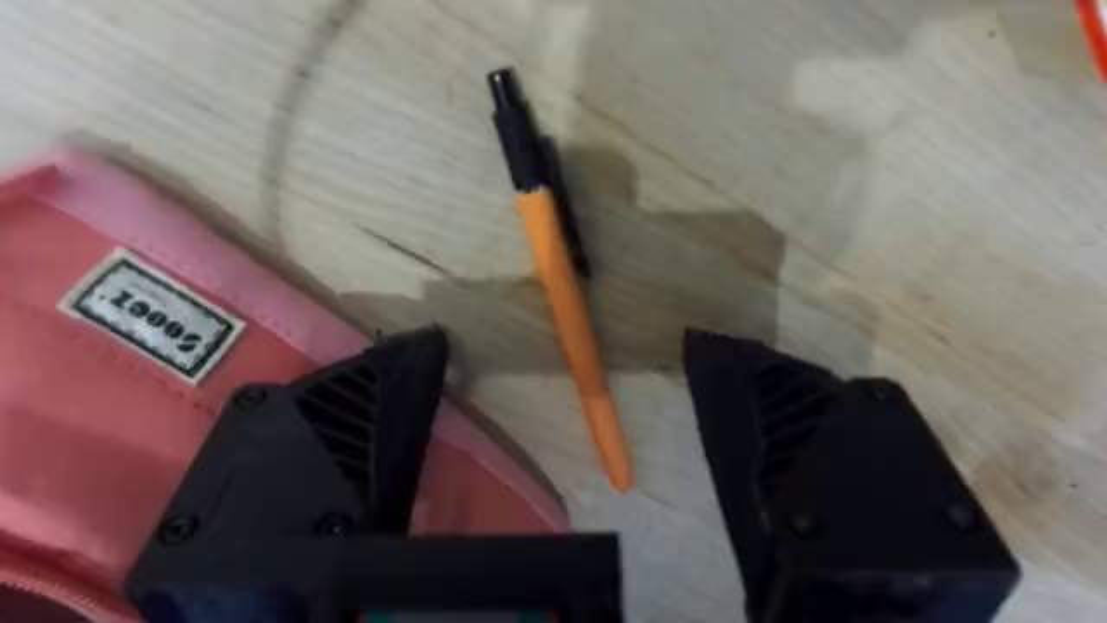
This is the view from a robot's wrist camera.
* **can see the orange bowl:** No.
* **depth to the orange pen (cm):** 19
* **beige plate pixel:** Not in the image.
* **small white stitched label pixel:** (149,312)
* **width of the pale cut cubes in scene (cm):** No pale cut cubes in this image.
